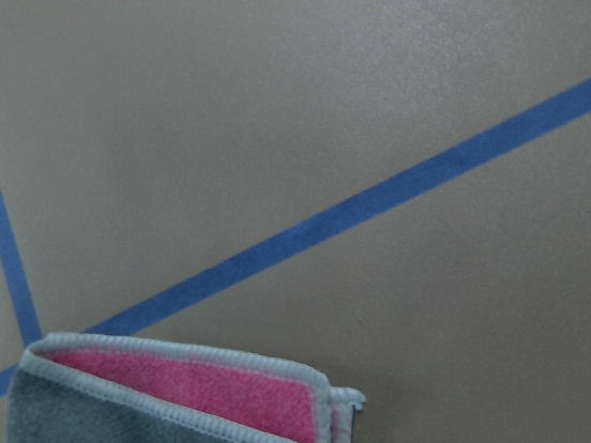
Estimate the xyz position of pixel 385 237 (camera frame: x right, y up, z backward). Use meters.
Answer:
(0.032, -0.005, -0.174)

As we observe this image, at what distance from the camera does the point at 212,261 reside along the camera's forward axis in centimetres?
19.1

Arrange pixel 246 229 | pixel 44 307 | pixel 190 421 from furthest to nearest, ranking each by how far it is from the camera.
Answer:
pixel 44 307
pixel 246 229
pixel 190 421

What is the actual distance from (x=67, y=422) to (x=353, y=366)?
4.16 inches

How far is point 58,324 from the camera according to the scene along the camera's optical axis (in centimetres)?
20.6

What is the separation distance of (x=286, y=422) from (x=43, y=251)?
13.2 centimetres

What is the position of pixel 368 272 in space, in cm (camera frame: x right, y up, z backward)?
(2.6, -1.8, -17.3)

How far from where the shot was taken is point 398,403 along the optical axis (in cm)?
16.4

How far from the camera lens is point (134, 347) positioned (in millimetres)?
175

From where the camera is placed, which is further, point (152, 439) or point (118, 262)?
point (118, 262)

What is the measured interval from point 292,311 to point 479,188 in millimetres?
77

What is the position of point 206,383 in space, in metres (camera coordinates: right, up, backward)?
(-0.030, -0.055, -0.166)

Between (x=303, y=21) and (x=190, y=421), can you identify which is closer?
(x=190, y=421)

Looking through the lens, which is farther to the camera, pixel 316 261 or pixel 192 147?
pixel 192 147

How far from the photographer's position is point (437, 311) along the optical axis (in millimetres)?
165

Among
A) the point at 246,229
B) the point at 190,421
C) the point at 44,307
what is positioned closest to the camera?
the point at 190,421

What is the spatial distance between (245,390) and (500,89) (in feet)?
0.437

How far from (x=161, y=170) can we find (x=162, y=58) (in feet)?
0.164

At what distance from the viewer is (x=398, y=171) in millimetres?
176

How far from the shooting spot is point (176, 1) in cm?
21.5

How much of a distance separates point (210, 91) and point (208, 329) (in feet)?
0.315

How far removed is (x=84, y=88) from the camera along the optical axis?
8.74 inches

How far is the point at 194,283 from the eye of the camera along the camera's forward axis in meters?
0.191
